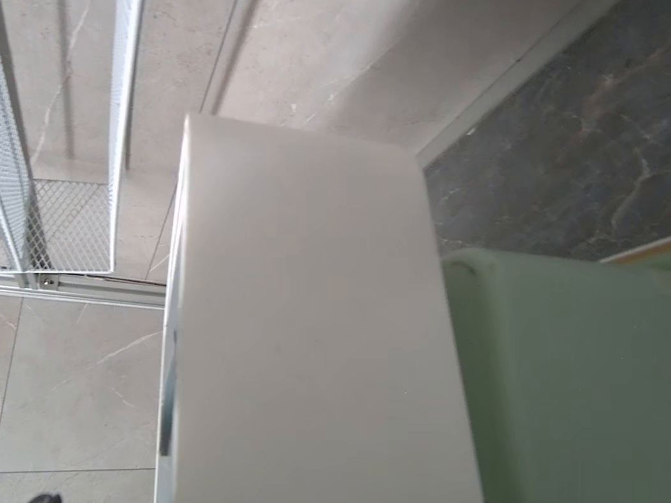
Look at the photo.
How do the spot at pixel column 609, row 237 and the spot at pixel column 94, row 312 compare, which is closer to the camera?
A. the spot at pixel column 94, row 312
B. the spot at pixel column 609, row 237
B
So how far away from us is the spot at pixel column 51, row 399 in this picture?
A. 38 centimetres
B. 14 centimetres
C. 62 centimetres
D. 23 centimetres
C
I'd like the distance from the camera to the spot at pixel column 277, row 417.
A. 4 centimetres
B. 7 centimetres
B
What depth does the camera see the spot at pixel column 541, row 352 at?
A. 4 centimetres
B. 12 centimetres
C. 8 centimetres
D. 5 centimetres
B
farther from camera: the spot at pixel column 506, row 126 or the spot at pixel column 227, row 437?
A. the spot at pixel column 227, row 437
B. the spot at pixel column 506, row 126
B
